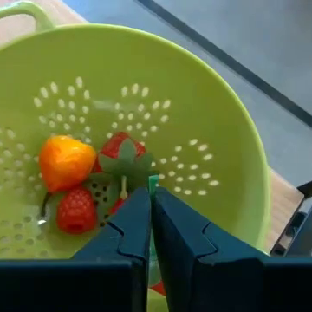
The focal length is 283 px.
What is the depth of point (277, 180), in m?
0.205
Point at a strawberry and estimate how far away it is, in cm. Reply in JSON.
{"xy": [121, 153], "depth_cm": 16.2}
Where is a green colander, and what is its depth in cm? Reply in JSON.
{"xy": [218, 139], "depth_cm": 15.3}
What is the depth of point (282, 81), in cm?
159.0
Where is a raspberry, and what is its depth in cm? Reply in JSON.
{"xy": [77, 210], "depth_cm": 15.3}
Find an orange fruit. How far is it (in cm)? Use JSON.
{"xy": [66, 161], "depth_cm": 15.4}
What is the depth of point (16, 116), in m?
0.159
